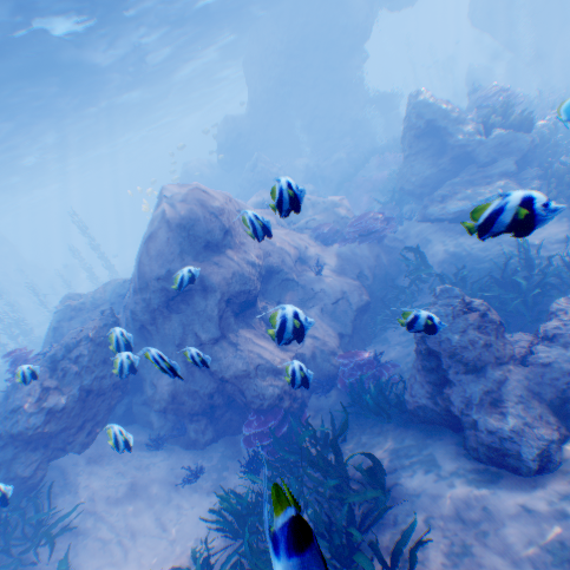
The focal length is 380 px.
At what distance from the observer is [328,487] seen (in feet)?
20.9

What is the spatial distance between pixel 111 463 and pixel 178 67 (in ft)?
94.7

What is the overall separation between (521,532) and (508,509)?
1.06 feet

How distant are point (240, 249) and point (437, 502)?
22.8 feet

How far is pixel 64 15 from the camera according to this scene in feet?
47.9

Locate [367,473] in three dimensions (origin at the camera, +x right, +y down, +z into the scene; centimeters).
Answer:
(124, 287, 561)

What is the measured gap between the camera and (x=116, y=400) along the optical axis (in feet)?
31.8

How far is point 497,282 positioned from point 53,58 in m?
20.2

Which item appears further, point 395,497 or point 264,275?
point 264,275

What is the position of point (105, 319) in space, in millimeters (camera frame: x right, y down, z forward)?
(-4551, 884, 9182)

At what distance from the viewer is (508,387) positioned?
6.06 metres

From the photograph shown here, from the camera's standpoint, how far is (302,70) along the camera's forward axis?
2922cm

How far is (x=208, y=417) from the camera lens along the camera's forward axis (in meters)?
9.29

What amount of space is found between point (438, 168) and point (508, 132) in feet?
7.29

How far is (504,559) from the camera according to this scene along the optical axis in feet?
14.5

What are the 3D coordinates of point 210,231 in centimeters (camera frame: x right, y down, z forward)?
(-186, -127, 932)

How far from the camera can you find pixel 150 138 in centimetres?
5508

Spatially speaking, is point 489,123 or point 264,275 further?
point 489,123

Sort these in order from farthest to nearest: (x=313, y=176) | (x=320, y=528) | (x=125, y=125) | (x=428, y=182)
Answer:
(x=125, y=125), (x=313, y=176), (x=428, y=182), (x=320, y=528)

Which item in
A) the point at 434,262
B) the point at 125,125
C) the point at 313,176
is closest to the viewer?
the point at 434,262

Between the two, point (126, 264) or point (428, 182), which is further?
point (126, 264)

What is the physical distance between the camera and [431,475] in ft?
19.1

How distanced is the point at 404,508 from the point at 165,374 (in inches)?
229
